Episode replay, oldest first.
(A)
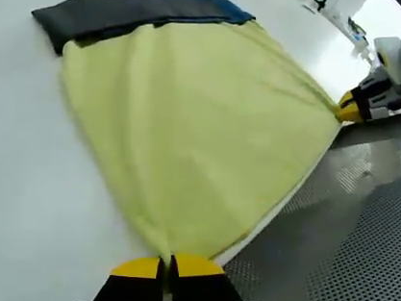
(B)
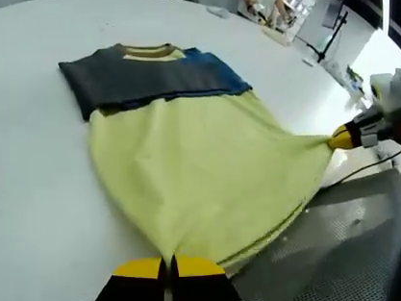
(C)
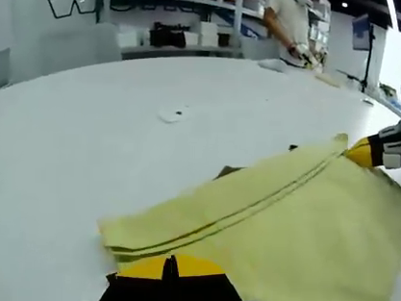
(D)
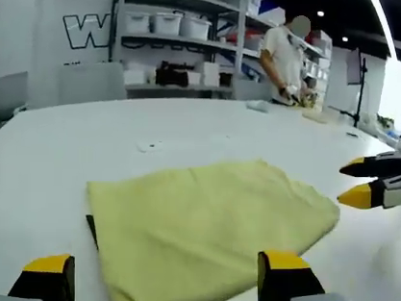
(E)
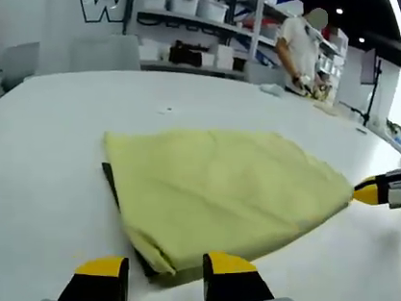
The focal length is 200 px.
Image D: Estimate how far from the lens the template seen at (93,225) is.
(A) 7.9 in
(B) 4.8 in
A
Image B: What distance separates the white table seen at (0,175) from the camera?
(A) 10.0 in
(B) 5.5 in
B
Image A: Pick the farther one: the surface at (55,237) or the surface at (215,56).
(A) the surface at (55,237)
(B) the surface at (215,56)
B
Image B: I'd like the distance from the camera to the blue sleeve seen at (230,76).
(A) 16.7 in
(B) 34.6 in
A
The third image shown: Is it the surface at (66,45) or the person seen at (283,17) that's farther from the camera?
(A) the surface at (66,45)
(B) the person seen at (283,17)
B
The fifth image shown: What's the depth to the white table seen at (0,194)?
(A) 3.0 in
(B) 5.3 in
B
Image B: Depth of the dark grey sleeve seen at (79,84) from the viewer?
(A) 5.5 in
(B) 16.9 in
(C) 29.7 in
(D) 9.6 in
D
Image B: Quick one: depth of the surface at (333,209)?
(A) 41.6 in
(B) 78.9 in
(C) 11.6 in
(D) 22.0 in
C
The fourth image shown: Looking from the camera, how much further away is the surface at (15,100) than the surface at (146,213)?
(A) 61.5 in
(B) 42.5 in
B
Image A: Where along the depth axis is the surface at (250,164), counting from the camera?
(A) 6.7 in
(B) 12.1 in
A
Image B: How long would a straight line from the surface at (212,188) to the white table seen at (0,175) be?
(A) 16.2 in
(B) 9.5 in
B
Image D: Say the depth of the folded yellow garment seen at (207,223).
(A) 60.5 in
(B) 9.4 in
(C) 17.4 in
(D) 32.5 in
B
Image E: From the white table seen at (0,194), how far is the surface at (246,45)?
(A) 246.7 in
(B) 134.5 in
B
